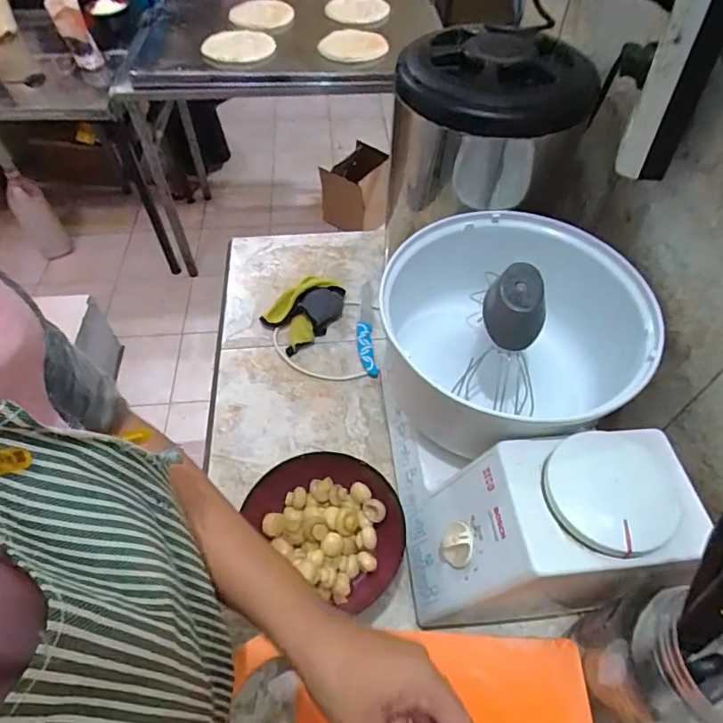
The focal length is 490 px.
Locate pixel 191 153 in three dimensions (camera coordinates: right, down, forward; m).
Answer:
(-0.722, -0.885, 2.100)

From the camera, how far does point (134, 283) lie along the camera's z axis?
1.93m

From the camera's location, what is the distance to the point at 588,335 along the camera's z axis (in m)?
0.54

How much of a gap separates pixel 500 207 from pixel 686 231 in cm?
18.4

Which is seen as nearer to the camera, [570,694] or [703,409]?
[570,694]

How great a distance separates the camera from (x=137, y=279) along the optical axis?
1.94m

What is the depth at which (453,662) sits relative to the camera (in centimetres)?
40.8

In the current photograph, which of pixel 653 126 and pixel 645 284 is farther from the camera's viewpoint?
pixel 645 284

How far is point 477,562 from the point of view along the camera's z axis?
425 mm

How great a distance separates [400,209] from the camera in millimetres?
900

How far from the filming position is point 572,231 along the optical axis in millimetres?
533

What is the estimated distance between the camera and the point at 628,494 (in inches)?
15.03

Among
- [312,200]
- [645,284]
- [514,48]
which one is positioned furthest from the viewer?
[312,200]

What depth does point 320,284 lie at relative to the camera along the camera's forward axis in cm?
77.1

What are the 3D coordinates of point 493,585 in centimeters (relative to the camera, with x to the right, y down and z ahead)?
(10.9, 18.5, 40.7)

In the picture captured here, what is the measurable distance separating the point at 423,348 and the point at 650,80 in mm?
357

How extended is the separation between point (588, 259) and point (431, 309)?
197 millimetres

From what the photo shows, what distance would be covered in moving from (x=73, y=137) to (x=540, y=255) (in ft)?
7.85

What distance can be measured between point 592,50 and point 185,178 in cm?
195.5

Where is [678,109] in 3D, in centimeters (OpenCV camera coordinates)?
(26.6, -21.1, 41.5)

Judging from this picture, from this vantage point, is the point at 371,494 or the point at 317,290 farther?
the point at 317,290

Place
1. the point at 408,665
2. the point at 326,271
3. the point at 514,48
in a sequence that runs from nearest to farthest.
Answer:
the point at 408,665 < the point at 514,48 < the point at 326,271

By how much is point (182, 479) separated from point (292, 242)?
1.893ft
